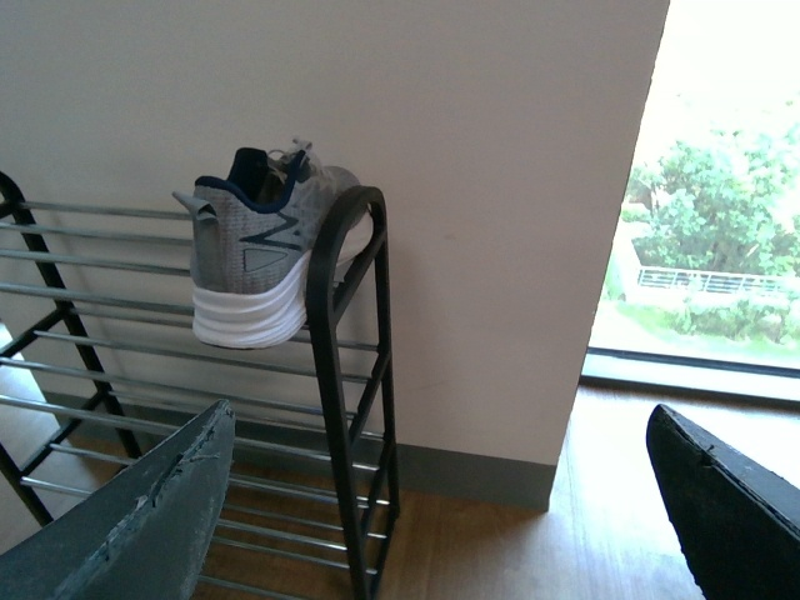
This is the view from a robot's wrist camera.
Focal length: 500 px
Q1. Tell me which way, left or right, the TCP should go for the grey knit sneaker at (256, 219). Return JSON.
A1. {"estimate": "left"}

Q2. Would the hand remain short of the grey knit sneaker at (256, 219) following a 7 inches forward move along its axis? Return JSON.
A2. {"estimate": true}

